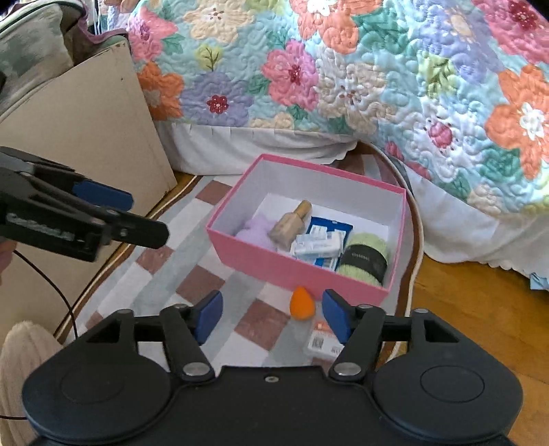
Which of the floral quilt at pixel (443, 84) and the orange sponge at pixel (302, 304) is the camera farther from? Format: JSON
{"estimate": "orange sponge"}

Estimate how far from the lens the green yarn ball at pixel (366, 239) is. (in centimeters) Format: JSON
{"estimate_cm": 39.0}

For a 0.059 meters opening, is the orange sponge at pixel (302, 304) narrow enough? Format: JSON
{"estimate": true}

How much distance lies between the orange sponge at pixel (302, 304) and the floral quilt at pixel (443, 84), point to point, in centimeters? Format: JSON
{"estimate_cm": 37.6}

